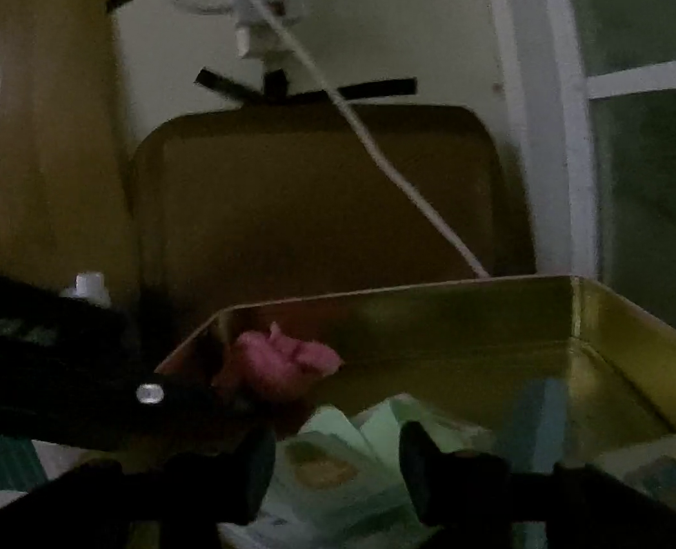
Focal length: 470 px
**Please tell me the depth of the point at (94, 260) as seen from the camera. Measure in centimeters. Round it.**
Around 44 cm.

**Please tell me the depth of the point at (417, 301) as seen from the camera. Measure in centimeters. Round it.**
Around 36 cm.

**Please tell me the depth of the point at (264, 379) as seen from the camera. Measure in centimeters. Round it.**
Around 32 cm.

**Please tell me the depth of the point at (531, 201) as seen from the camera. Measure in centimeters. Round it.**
Around 46 cm.

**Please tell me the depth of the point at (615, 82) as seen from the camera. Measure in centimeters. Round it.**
Around 35 cm.

